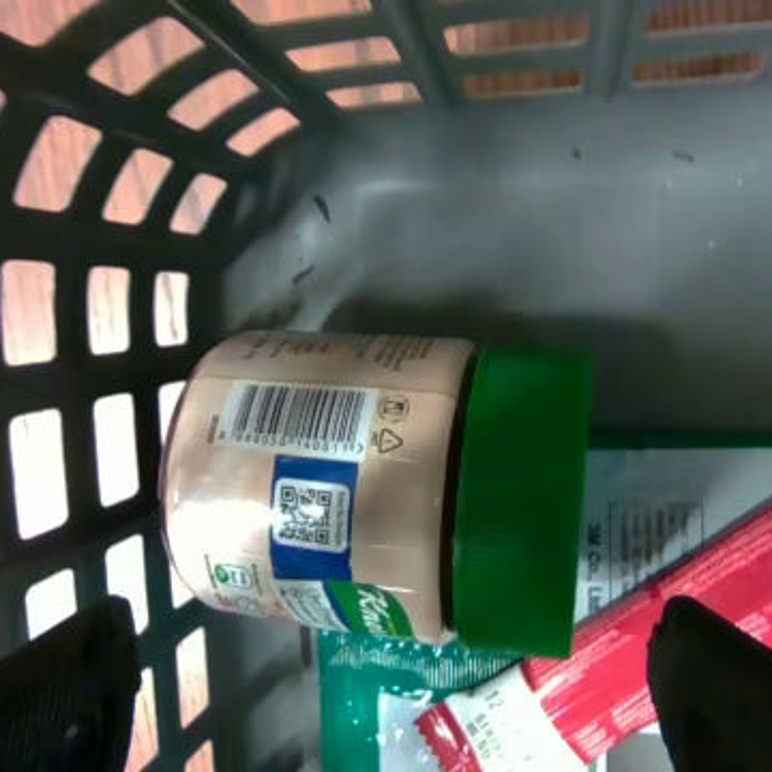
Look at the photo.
Side offset from my fingertips to the green lid, in centimeters? 2.4cm to the right
How far ahead of your fingertips is the jar, counting only the way the gripper faces, in centimeters? 3.9cm
vertical gripper-frame offset to the jar, in centimeters? 0.3cm up
Estimate how much forward motion is left before the fingertips draw even with the green lid. Answer in centimeters. 3.4cm
How much left-right adjustment before the fingers are lined up with the jar, in centimeters? 0.2cm to the left
